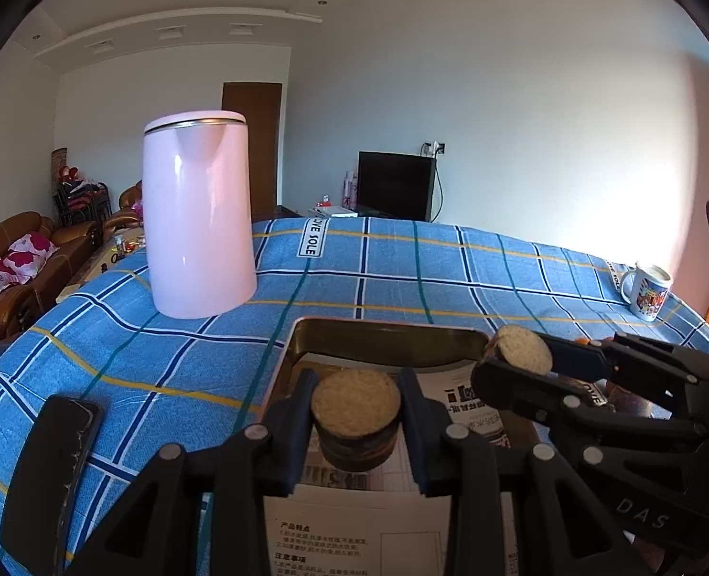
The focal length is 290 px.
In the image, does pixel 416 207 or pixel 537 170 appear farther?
pixel 416 207

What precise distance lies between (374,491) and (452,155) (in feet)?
5.938

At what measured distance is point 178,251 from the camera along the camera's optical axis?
10.11 inches

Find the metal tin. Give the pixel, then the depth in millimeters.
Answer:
[389,342], 223 millimeters

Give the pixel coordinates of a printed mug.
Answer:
(649, 292)

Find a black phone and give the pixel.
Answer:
[50, 483]

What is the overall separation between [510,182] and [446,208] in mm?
485

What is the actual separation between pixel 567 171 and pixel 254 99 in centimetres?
408.8

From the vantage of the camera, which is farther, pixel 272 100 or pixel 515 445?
pixel 272 100

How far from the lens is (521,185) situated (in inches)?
49.10

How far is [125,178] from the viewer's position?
280.6cm

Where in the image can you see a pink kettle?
[196,215]

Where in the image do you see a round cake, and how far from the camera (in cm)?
[356,401], 9.9 cm

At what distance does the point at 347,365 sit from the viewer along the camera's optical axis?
0.754 ft

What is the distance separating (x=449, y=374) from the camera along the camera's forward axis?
22.5 cm

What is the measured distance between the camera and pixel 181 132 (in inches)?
8.16

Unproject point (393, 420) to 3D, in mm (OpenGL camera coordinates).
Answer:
(14, -45, -92)

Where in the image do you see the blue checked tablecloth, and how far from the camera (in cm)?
(413,272), 40.5 cm

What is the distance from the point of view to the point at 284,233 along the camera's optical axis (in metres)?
0.437

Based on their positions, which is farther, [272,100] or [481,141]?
[272,100]

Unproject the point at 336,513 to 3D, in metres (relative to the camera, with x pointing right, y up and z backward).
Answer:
(-0.010, -0.119, -0.121)

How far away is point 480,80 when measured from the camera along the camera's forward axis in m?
1.240

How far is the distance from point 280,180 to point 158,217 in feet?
14.403
